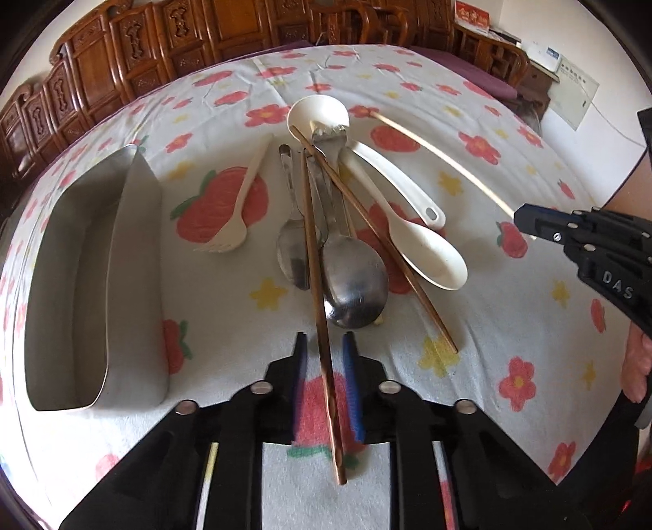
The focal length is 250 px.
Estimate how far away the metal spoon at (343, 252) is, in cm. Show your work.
Physical size: about 2.9 cm
Opposite edges: (321, 254), (374, 250)
Size in pixels = sqrt((374 - 321)^2 + (254 - 250)^2) = 53 px
Distance = focal length * physical size / size in pixels = 250 * 2.9 / 53 = 13.7 cm
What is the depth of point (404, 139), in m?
0.211
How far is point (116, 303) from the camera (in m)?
0.091
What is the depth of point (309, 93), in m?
0.259
